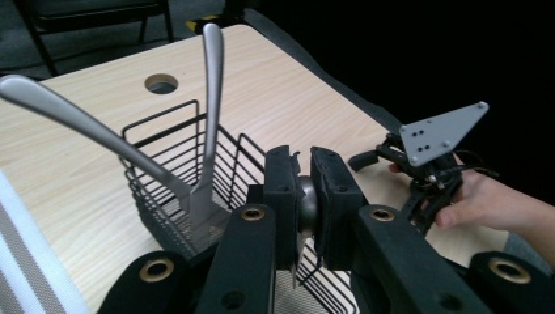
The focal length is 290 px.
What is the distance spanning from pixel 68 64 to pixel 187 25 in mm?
675

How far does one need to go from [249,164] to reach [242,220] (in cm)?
32.1

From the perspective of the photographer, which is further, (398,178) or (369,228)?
(398,178)

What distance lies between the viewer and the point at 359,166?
0.401 meters

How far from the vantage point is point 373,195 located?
39.3 cm

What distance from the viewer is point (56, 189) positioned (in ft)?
1.010

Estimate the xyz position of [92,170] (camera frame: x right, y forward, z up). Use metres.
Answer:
(-0.217, 0.330, -0.016)

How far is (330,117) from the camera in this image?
473mm

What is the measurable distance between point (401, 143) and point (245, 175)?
8.19 inches

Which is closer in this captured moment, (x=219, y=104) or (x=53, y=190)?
(x=219, y=104)

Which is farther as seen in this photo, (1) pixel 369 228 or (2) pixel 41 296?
(2) pixel 41 296

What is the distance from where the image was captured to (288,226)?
81 millimetres

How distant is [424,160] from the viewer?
28.1 cm

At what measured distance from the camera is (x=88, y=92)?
399 mm

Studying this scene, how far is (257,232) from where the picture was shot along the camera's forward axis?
0.064 metres

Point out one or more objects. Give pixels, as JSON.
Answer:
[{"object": "basket", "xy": [170, 151]}]

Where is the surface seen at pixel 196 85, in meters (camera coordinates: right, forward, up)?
(-0.129, 0.454, 0.115)

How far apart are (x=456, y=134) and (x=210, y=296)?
0.296m
